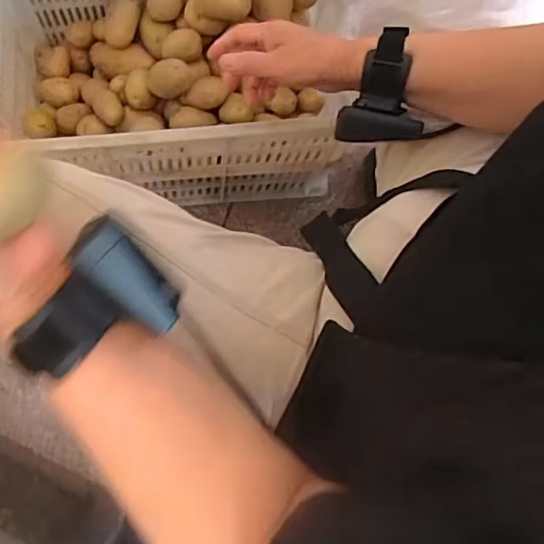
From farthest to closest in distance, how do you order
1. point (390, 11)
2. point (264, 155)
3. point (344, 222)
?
point (264, 155)
point (344, 222)
point (390, 11)

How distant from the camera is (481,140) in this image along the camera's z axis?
0.485m

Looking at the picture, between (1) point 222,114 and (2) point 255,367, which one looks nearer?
(2) point 255,367

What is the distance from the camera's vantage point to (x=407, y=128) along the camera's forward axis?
19.29 inches

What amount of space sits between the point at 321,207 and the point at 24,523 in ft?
1.790

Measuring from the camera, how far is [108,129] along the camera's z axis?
722 mm

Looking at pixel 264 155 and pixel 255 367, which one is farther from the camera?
pixel 264 155

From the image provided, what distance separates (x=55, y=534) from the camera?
1.773ft

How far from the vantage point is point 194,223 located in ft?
1.430

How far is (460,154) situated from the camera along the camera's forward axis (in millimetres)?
492

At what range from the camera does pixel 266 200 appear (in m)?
0.826

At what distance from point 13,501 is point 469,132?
0.560 meters

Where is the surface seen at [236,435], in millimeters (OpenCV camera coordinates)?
(-23, 83, 313)

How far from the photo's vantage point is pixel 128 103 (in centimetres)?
72.8

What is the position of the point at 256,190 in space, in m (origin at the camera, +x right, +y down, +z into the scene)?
(-0.027, -0.124, 0.816)

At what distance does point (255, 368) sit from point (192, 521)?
5.13 inches

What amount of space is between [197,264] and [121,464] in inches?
5.90

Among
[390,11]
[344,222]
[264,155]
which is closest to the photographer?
[390,11]

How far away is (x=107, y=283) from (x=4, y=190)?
0.073 m

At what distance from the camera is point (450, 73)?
443 mm

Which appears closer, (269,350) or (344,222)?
(269,350)

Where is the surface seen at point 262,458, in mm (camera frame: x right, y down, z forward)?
(-9, 93, 314)

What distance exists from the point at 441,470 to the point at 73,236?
24.5 centimetres
